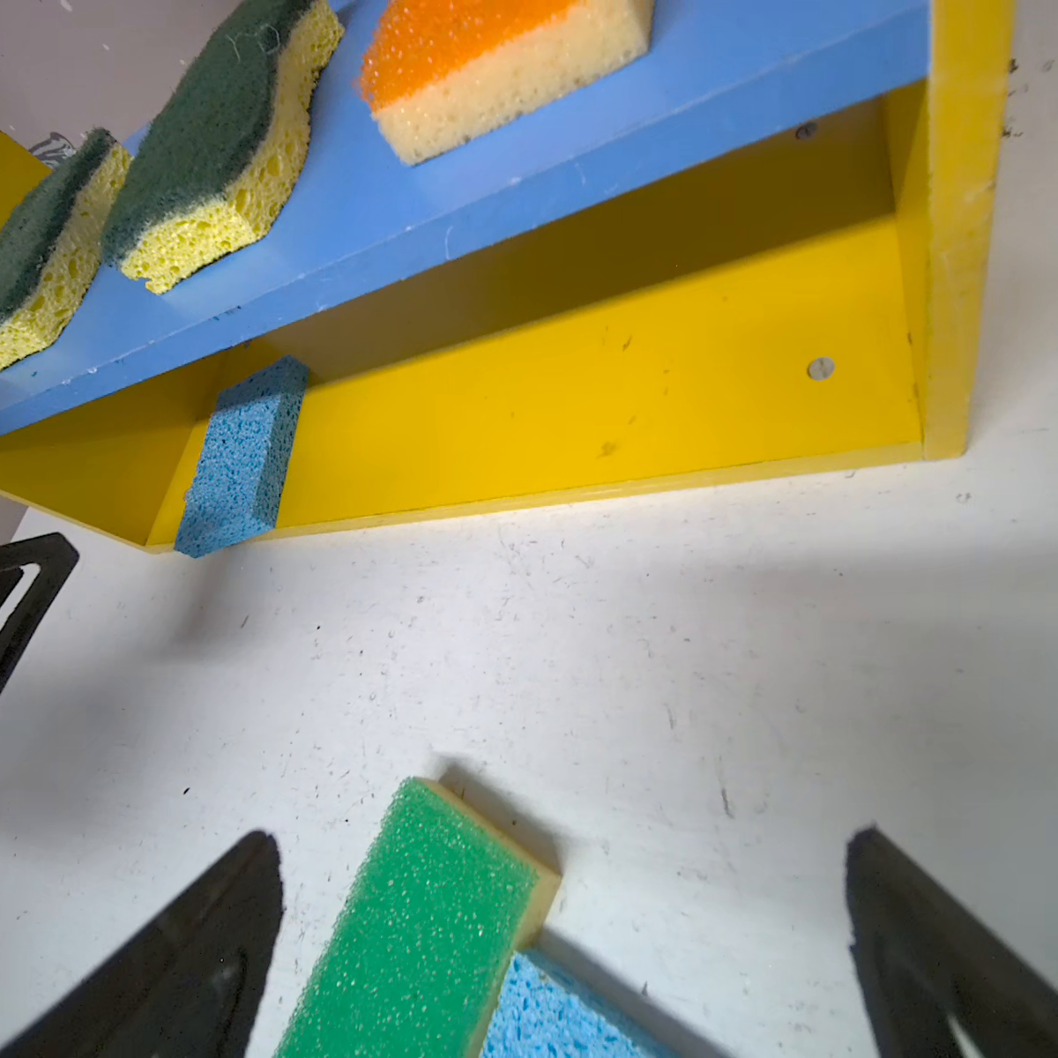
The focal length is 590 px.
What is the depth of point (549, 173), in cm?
13.0
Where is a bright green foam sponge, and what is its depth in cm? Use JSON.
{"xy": [451, 894], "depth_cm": 20.5}
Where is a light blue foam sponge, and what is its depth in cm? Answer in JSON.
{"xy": [234, 494], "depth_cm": 36.7}
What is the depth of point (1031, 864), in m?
0.154
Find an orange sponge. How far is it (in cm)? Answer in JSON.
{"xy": [463, 63], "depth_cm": 13.4}
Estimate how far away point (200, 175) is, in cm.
17.7
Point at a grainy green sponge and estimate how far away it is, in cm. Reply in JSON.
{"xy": [40, 262], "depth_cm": 25.6}
